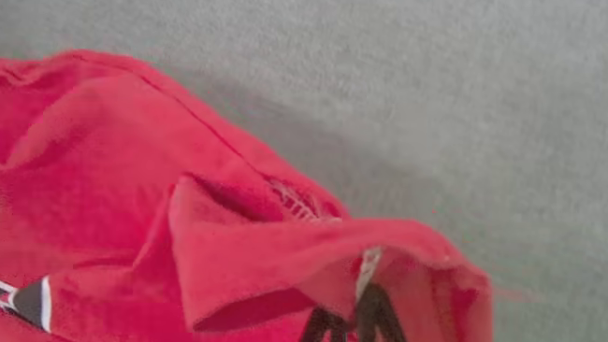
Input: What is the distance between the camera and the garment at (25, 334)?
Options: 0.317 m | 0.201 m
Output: 0.201 m
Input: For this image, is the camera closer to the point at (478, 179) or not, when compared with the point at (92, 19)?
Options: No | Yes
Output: Yes
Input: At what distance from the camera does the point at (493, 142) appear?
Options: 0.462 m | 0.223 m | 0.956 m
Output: 0.223 m
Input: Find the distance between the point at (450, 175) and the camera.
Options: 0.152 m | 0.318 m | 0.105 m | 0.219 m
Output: 0.219 m
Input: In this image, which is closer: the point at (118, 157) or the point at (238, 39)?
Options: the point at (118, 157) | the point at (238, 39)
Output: the point at (118, 157)
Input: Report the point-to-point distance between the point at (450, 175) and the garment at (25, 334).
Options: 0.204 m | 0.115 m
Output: 0.204 m
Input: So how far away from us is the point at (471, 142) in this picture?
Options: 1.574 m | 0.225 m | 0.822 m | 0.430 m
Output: 0.225 m
